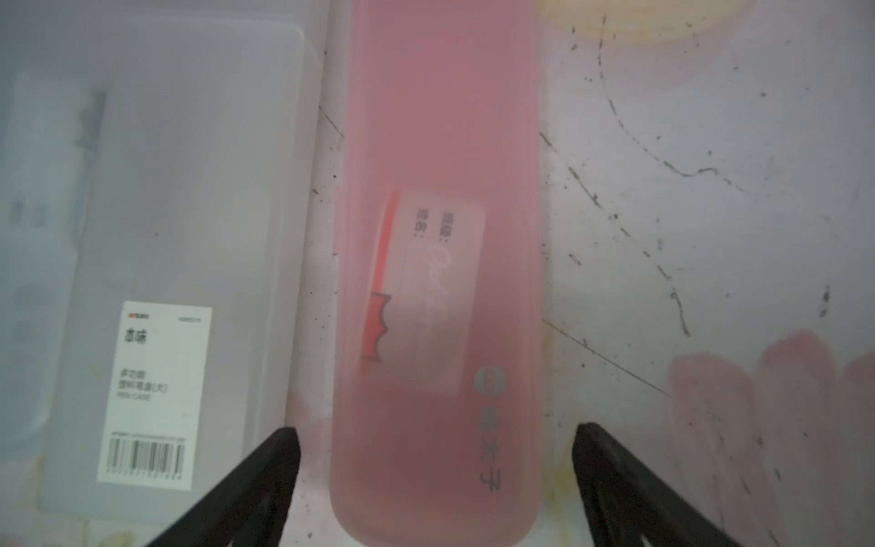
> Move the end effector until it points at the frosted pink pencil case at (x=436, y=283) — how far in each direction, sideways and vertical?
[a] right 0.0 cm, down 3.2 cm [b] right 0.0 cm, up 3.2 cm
b
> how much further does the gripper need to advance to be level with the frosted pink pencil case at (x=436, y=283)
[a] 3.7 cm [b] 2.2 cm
a
